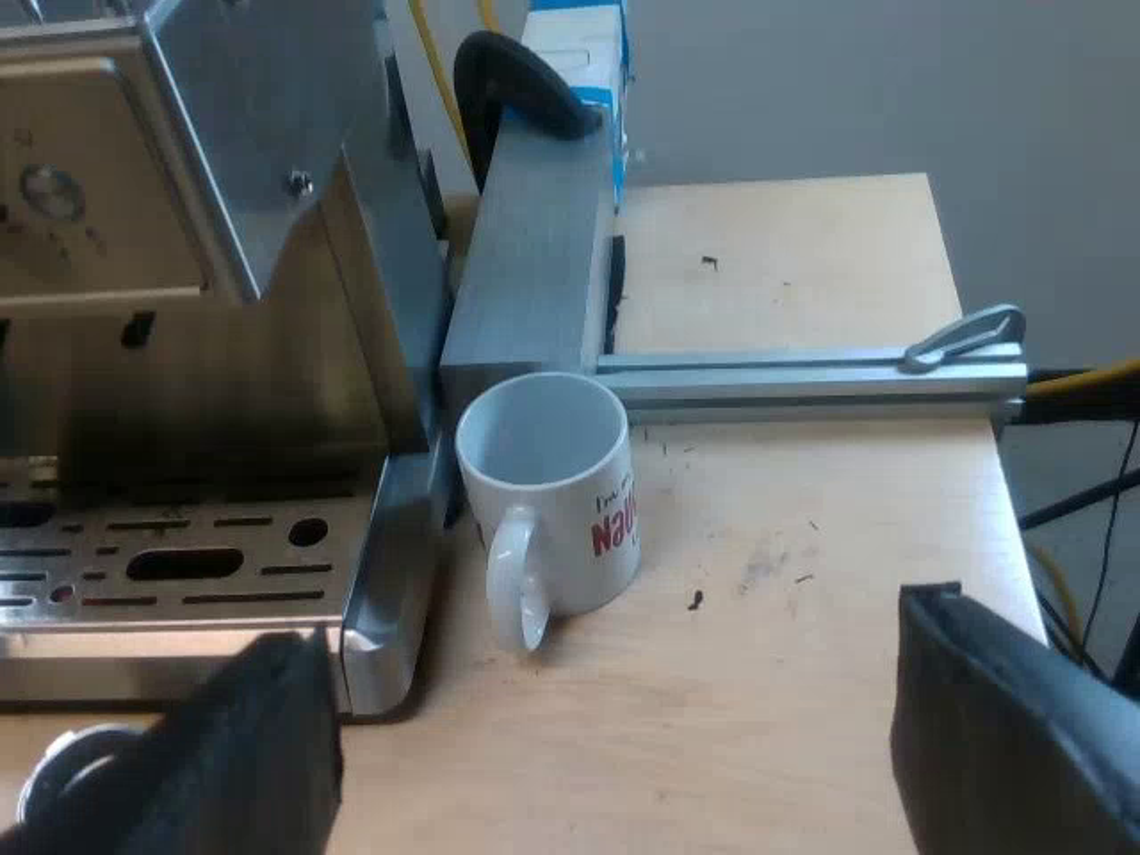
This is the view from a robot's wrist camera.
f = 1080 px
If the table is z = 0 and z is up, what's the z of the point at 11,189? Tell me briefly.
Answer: Its height is 0.272m.
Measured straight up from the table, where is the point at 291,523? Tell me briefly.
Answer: Its height is 0.056m.
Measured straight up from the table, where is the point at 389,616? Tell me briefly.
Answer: Its height is 0.051m.
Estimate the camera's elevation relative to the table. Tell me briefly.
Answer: The camera is at 0.431m.
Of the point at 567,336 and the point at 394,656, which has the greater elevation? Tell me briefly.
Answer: The point at 567,336 is higher.
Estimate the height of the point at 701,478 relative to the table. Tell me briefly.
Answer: It's 0.000m up.
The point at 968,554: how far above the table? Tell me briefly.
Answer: Its height is 0.000m.
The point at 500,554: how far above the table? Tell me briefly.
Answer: It's 0.081m up.
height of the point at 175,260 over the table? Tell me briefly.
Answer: It's 0.243m up.
